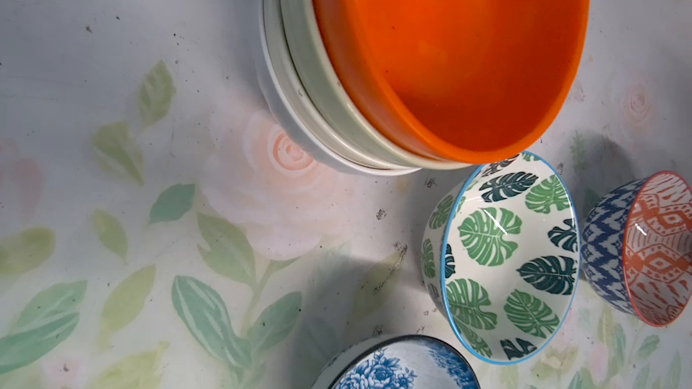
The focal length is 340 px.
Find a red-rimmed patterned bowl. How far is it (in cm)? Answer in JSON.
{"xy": [641, 233], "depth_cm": 32.1}
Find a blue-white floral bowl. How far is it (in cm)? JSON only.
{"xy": [392, 373], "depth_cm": 22.3}
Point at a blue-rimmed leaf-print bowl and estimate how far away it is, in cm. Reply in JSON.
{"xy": [502, 243], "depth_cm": 26.0}
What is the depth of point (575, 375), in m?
0.329
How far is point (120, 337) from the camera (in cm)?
17.4
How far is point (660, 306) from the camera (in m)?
0.293
